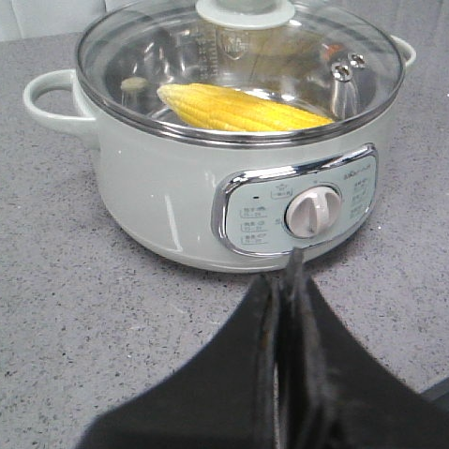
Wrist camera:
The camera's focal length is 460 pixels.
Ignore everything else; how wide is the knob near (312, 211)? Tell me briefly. Around 4.0 cm across.
